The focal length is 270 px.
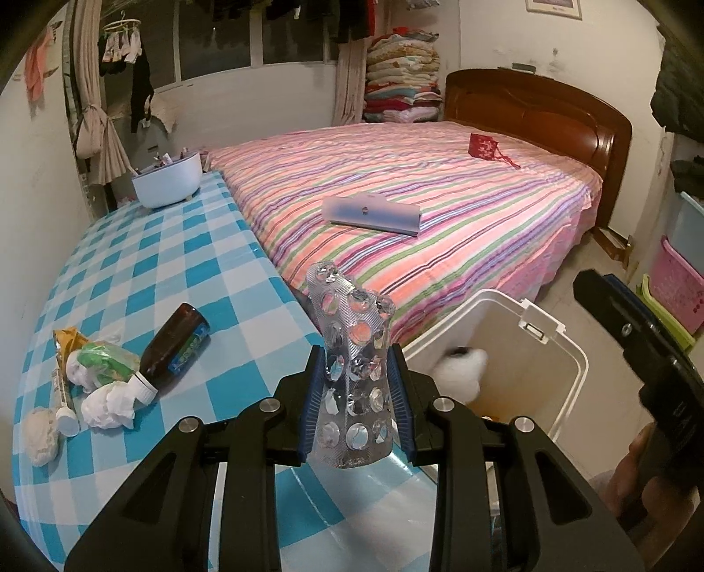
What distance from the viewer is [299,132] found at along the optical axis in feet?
4.29

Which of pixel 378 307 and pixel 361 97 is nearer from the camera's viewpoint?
pixel 378 307

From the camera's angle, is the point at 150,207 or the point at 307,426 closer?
the point at 307,426

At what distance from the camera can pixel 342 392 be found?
0.343 ft

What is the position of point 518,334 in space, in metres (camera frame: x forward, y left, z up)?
(0.291, -0.205, -0.056)

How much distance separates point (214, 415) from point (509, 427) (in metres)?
0.23

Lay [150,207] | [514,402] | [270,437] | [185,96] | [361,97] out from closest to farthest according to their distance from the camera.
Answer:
[270,437] < [514,402] < [150,207] < [185,96] < [361,97]

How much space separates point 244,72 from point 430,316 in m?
2.76

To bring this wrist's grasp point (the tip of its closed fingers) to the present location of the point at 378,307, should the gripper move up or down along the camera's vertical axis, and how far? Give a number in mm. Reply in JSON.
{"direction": "up", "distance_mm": 26}

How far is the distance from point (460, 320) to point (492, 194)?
1.467ft

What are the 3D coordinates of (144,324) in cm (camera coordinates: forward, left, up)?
(27.8, 27.6, -4.6)

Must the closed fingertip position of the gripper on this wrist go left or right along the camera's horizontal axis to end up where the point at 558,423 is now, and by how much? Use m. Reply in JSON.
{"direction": "right", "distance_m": 0.188}

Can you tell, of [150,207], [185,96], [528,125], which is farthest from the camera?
[185,96]

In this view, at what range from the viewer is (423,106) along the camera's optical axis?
2084 millimetres

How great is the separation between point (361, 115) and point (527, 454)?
294.6 centimetres

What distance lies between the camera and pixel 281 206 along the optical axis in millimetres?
520

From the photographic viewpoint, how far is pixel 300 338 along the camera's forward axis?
0.27 m

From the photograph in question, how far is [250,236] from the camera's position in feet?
1.43

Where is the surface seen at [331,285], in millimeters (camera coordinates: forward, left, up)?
(122, 10, 2)

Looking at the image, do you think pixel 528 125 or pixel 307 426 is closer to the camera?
pixel 307 426

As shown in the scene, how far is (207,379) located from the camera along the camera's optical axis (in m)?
0.23

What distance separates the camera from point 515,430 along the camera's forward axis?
0.06 metres

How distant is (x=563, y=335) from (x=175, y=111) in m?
2.76

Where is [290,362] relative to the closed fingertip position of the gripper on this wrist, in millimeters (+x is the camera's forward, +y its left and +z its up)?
(115, 60, -34)

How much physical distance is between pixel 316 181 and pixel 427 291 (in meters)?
0.42

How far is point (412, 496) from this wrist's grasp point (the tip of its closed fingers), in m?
0.12

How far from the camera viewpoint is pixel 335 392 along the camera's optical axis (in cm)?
10.5
